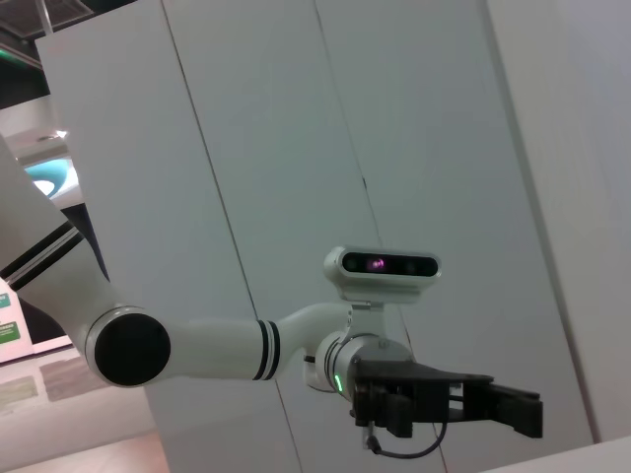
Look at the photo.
The estimated depth of the spot at pixel x=277, y=267 from the camera is 1.4 m.
The spot at pixel x=390, y=118 appears at a camera distance of 1.3 m.
The spot at pixel x=195, y=303 lies at roughly 1.4 m from the camera.
As the crow flies, the spot at pixel x=262, y=42 to the spot at pixel x=277, y=267 is 0.5 m.
